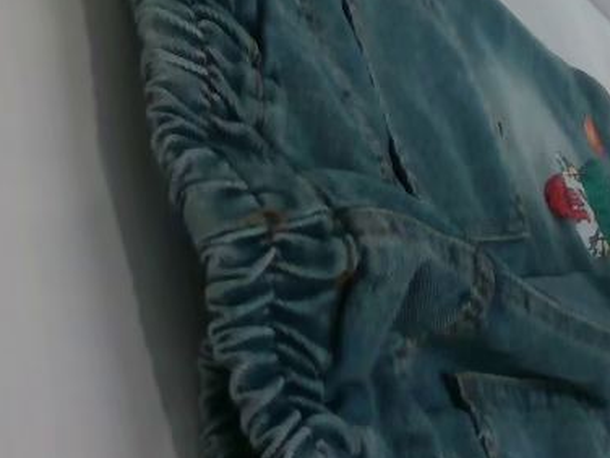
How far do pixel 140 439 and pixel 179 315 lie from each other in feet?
0.13

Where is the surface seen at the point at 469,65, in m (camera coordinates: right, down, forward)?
(0.082, -0.082, 0.496)

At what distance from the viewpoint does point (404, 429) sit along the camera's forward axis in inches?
10.83

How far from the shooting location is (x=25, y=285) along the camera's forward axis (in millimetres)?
218

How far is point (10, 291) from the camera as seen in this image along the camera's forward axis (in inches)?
8.42

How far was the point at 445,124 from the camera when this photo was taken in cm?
43.7

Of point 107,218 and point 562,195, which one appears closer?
point 107,218

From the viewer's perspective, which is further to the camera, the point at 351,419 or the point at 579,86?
the point at 579,86

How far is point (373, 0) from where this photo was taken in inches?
16.43

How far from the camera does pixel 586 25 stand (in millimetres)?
794

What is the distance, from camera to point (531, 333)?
34.8 cm

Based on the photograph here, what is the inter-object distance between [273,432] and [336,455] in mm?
18

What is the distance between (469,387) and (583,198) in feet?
0.87

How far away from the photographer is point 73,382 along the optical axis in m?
0.22

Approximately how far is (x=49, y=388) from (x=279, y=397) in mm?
51

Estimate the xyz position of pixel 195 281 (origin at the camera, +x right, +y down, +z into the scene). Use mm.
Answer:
(-30, 14, 268)

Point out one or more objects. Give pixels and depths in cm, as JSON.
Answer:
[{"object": "waist", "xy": [244, 224], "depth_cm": 23.4}]

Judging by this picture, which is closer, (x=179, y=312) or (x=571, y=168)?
(x=179, y=312)
